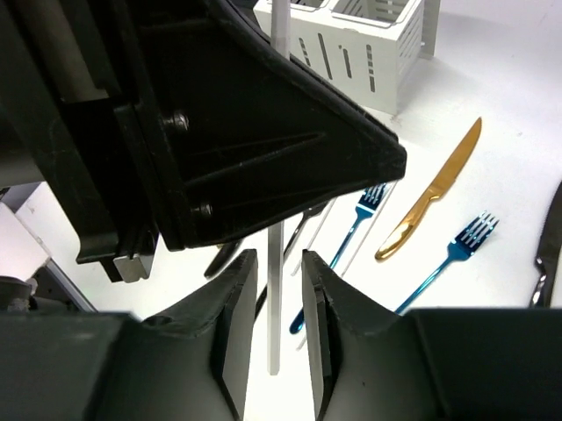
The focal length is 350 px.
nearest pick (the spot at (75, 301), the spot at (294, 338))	spot at (294, 338)
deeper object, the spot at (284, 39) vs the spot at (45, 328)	spot at (284, 39)
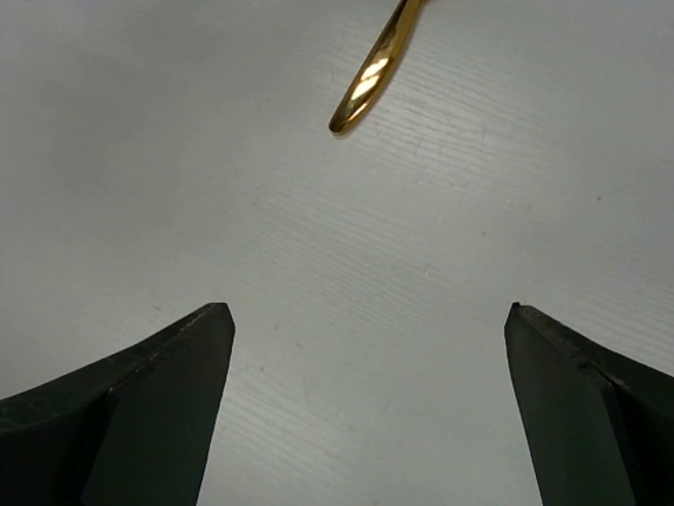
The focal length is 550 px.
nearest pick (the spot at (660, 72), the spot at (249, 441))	spot at (660, 72)
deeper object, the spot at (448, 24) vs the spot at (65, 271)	spot at (65, 271)
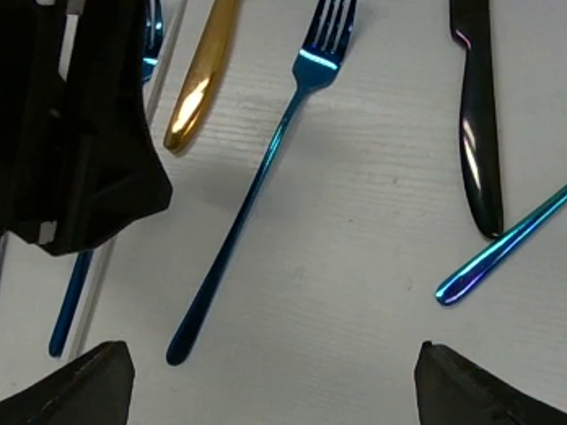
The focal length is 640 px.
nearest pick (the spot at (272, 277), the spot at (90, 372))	spot at (90, 372)
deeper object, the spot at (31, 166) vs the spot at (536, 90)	spot at (536, 90)
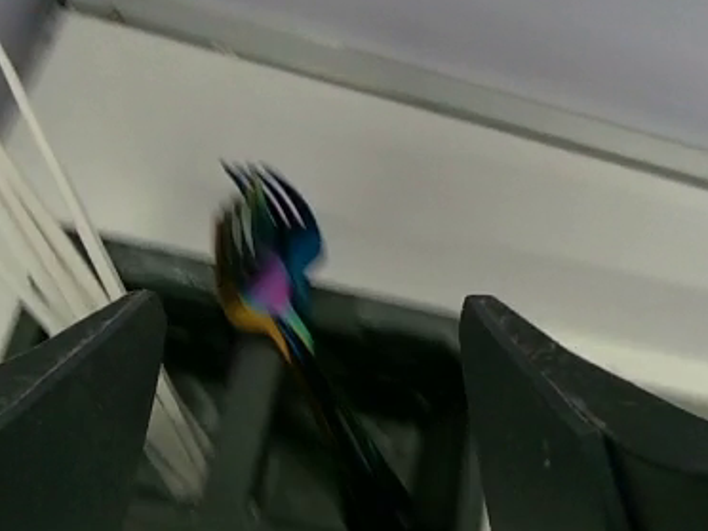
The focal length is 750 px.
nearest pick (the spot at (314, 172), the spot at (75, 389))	spot at (75, 389)
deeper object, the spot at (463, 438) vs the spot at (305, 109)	spot at (305, 109)
